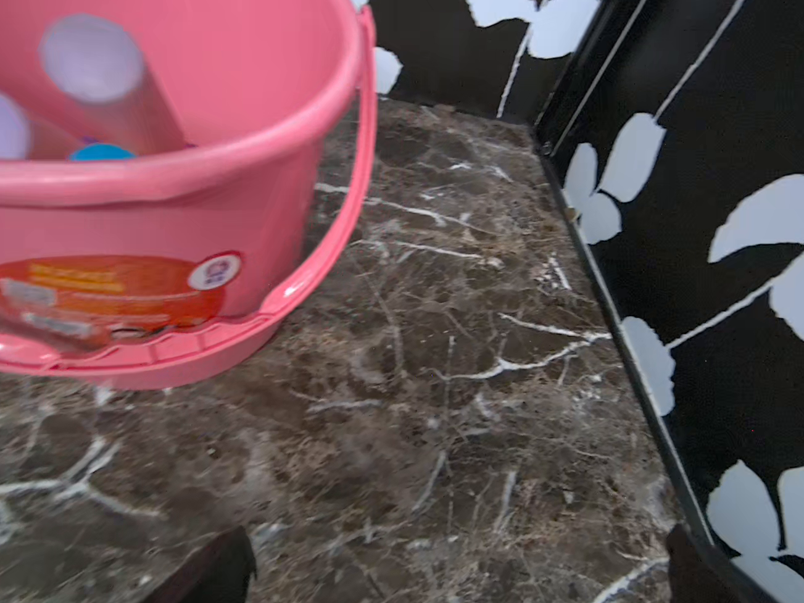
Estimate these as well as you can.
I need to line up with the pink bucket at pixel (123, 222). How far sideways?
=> left: 10.4 cm
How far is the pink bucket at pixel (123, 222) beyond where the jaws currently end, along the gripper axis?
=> about 6.4 cm
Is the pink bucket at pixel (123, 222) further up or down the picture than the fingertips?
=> up
